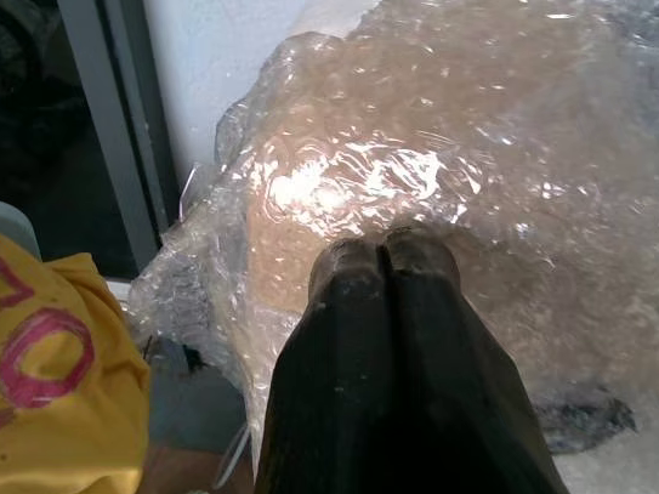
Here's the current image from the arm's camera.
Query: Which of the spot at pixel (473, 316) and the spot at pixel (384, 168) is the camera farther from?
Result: spot at pixel (384, 168)
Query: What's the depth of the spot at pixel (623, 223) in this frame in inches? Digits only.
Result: 4
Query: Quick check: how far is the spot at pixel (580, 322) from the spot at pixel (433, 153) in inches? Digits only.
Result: 2
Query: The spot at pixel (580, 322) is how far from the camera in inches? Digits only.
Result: 4
